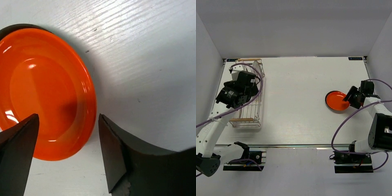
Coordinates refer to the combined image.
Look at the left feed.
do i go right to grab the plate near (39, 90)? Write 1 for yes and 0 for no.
0
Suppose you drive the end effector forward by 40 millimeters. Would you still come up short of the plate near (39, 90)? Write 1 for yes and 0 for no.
1
